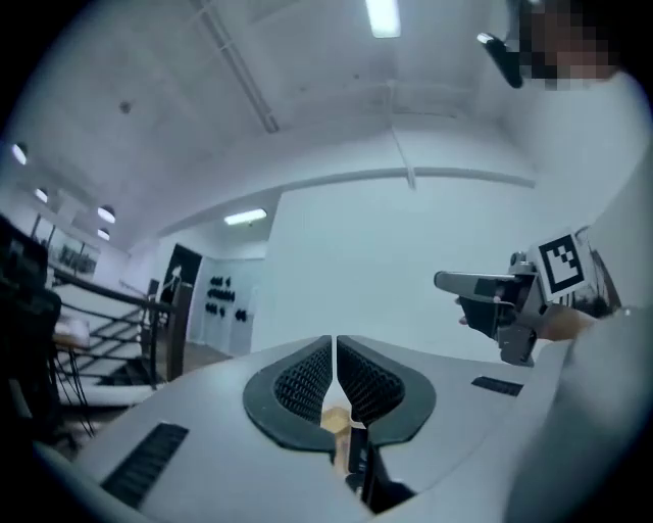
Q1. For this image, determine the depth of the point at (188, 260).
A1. 119.2 inches

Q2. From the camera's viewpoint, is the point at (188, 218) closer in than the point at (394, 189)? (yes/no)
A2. no

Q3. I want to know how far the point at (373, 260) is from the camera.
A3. 31.9 inches

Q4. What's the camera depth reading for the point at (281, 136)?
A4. 62.3 inches

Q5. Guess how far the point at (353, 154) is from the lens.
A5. 42.9 inches

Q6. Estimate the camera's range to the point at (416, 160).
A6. 35.8 inches

